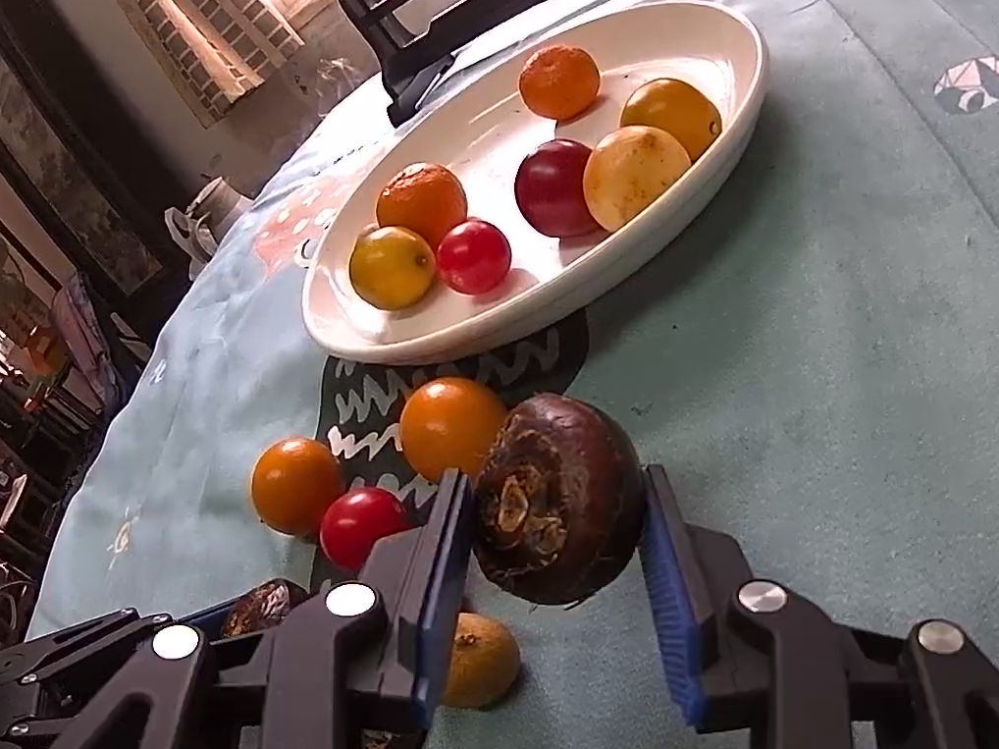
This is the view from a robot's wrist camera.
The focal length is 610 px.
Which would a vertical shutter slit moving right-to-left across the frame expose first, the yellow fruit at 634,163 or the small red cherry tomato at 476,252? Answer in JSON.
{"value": "the yellow fruit"}
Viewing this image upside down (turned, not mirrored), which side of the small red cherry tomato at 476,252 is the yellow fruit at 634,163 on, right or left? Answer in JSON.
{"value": "left"}
